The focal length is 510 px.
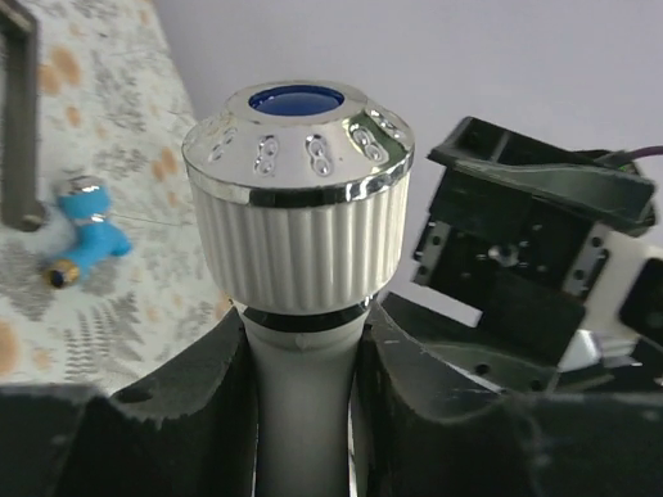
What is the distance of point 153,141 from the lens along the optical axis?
1.985 ft

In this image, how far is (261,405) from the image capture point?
107 mm

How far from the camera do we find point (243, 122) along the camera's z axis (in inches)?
3.17

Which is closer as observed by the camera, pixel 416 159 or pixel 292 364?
pixel 292 364

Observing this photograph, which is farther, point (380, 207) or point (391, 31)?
point (391, 31)

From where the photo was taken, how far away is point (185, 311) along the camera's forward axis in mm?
584

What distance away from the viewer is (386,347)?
0.10 m

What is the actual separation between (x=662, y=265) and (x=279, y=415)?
252 millimetres

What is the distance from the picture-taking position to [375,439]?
96 mm

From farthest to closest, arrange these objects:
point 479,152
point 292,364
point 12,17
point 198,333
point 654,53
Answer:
point 654,53 > point 198,333 > point 12,17 > point 479,152 > point 292,364

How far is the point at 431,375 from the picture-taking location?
9.0cm

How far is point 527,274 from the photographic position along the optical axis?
11.33 inches

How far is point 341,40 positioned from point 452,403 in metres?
0.76

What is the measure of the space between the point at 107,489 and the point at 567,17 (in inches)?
32.96

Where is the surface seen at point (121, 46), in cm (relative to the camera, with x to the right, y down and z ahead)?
(-25.2, -24.2, 58.3)

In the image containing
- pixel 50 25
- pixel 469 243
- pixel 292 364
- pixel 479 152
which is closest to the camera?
pixel 292 364

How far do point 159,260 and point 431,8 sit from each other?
524 mm

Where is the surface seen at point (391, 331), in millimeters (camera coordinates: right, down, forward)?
(13, 19, 115)

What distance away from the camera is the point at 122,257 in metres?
0.49

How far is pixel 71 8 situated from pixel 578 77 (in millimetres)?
683

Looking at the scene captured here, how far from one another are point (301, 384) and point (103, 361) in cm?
38.3

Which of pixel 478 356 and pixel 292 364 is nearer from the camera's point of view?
pixel 292 364

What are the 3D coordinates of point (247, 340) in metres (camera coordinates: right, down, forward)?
(-0.019, 0.021, 0.113)
